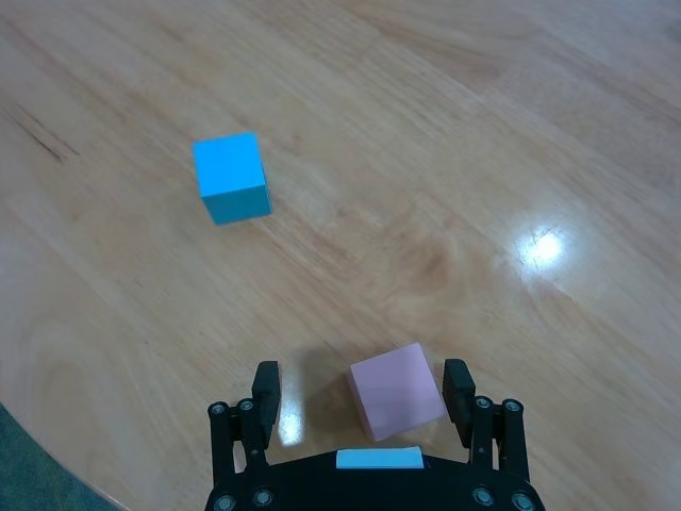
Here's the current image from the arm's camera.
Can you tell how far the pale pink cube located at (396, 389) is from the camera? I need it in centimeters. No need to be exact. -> about 17cm
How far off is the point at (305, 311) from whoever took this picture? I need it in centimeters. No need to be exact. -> about 20cm
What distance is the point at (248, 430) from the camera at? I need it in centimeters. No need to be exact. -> about 13cm
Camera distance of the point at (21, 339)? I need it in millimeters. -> about 192mm
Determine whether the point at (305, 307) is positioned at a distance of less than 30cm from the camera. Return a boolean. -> true
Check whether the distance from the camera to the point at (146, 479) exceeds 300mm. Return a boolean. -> false
